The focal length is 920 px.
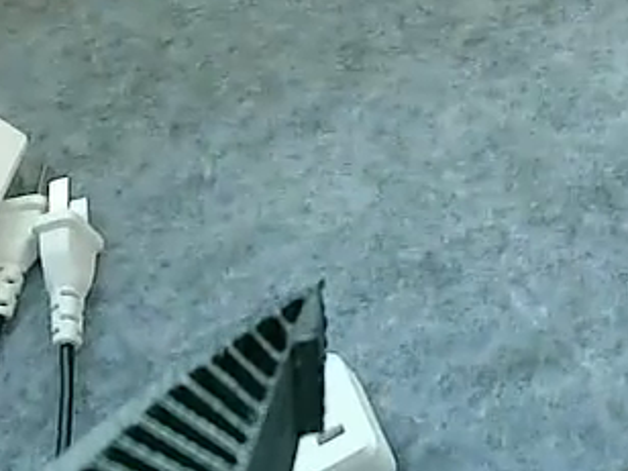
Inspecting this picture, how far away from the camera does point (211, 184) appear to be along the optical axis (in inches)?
12.88

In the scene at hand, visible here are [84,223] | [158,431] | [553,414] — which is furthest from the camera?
[84,223]

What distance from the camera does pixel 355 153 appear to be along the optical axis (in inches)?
12.46

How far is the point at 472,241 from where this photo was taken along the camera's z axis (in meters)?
0.277

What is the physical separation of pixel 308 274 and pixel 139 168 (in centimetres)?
9.0

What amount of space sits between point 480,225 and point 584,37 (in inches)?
3.57

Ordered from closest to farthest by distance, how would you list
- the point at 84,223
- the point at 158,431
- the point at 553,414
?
the point at 158,431
the point at 553,414
the point at 84,223

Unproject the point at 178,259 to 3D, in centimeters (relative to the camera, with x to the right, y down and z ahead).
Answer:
(-4.5, 0.8, 30.8)

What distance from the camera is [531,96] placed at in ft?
1.016

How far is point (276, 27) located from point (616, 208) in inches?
6.60

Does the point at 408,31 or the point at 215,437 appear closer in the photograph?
the point at 215,437

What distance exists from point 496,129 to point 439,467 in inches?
4.72

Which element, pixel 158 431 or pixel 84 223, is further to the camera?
pixel 84 223

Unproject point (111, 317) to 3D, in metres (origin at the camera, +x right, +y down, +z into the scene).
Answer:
(-0.065, 0.026, 0.301)

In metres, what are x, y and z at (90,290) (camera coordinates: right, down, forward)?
(-0.073, 0.018, 0.311)

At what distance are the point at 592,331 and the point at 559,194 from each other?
50 millimetres

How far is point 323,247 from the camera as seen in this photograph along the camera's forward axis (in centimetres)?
29.4

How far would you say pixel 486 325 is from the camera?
0.845 feet

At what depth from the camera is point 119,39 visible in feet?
1.302

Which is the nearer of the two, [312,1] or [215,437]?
[215,437]

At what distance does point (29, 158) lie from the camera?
1.193 feet

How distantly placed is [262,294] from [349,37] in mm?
122

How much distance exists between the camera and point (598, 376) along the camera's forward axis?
0.781ft
